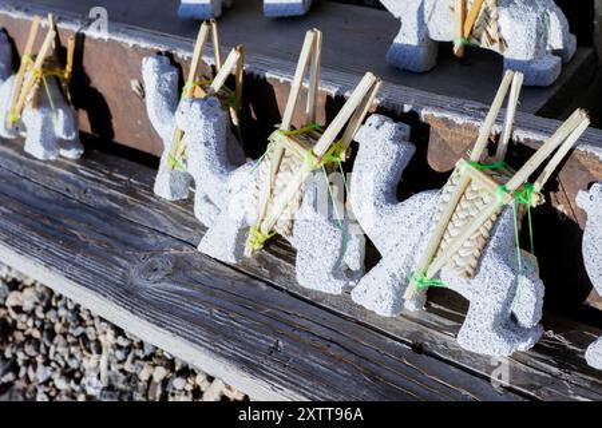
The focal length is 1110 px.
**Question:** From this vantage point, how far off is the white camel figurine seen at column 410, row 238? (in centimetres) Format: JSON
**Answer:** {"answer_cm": 72.1}

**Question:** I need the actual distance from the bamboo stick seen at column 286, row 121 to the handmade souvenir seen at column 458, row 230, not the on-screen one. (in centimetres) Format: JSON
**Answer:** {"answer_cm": 14.6}

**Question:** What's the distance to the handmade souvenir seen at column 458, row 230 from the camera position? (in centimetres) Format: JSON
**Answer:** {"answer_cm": 69.4}

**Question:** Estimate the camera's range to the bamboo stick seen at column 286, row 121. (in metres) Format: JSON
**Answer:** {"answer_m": 0.758}

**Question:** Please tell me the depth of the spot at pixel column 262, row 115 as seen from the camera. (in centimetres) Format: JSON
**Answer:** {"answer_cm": 85.6}

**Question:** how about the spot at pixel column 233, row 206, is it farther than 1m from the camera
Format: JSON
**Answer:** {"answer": false}

